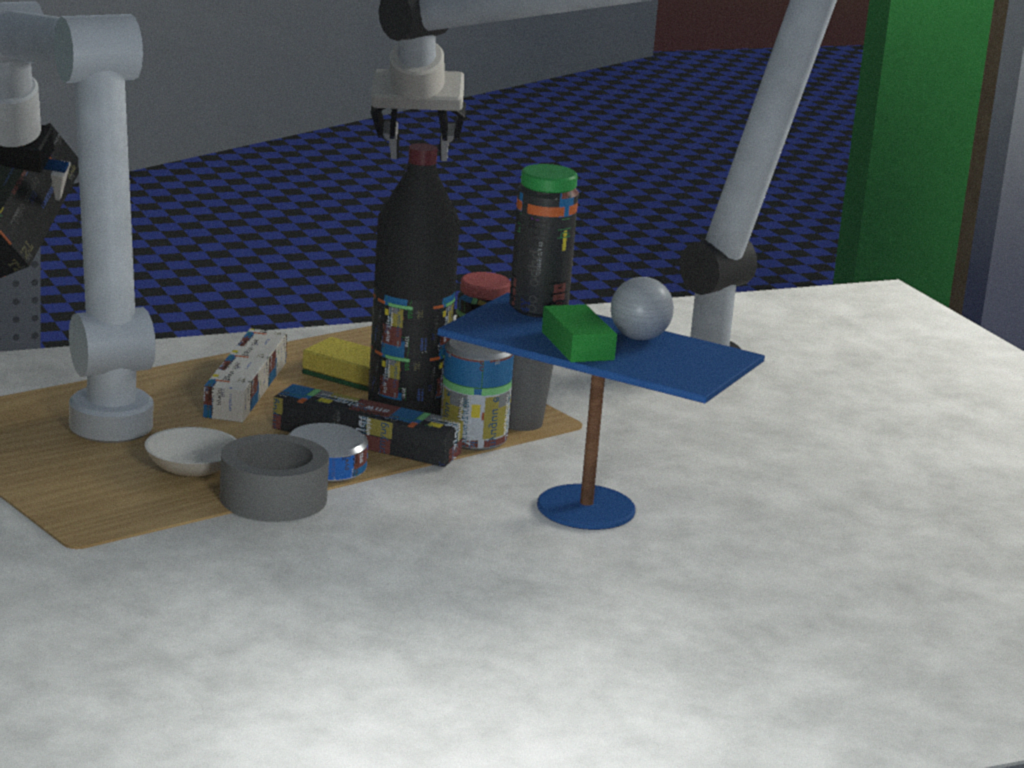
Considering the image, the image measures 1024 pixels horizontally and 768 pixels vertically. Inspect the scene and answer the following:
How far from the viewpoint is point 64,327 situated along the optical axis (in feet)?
15.911

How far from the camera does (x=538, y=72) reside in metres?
7.202

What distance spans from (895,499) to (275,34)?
4080 millimetres

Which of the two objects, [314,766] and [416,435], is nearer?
[314,766]

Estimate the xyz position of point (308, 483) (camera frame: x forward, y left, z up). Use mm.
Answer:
(2274, 201, -98)

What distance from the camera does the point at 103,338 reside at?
7.835 feet

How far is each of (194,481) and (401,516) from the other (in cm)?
21.8

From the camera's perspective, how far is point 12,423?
2454 millimetres

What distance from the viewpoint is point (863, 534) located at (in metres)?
2.353

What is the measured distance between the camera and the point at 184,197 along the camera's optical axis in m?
5.781

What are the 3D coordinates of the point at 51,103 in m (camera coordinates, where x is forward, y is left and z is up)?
(5.693, 1.137, 0.692)

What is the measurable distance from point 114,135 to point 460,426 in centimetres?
47.0

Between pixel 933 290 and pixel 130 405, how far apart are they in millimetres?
2440

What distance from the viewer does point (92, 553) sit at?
85.90 inches

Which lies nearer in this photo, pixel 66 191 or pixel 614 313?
pixel 614 313

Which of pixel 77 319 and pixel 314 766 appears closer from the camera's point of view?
pixel 314 766

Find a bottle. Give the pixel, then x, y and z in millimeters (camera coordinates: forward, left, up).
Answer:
(413, 287), at (2443, 104, 102)

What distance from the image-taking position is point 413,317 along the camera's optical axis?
2455 millimetres

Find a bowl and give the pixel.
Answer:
[188, 450]
